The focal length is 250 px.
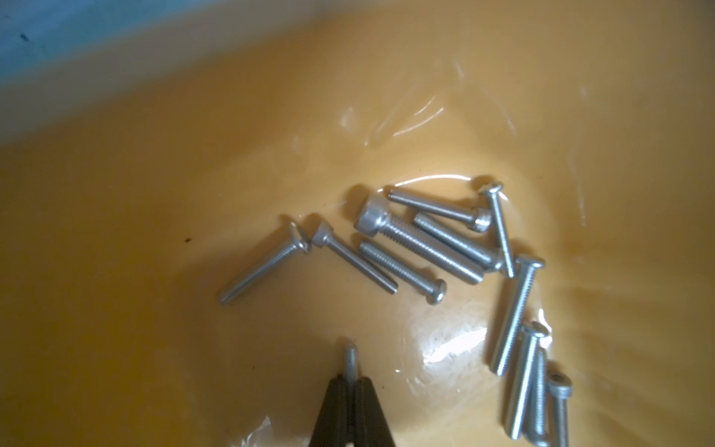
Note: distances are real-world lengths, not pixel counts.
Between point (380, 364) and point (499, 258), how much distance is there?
0.056 meters

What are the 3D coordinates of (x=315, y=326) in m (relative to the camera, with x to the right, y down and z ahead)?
(-0.012, 0.030, 0.090)

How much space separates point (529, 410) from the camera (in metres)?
0.096

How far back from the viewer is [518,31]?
7.4 centimetres

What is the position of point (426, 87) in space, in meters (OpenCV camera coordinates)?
(0.025, -0.046, 0.081)

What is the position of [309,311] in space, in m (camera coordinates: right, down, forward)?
(-0.014, 0.024, 0.090)

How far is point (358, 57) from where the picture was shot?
7.8cm

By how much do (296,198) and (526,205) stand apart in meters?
0.081

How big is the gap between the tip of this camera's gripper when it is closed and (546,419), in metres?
0.078

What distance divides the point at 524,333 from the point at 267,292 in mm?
96

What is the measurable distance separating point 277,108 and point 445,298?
0.084 meters

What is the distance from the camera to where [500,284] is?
0.300 feet

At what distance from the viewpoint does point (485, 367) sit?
0.094 meters

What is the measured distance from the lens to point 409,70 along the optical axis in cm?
7.9

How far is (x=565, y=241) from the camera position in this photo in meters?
0.089

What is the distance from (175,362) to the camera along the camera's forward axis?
90 mm

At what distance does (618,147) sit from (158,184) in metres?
0.151

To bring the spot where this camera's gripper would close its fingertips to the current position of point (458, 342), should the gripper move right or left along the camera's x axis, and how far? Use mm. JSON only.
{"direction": "right", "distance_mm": 40}

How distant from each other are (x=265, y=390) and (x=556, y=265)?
4.51 inches

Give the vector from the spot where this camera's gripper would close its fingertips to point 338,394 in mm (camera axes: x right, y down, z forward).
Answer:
(-4, -3, -14)

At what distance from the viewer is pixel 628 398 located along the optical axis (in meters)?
0.091
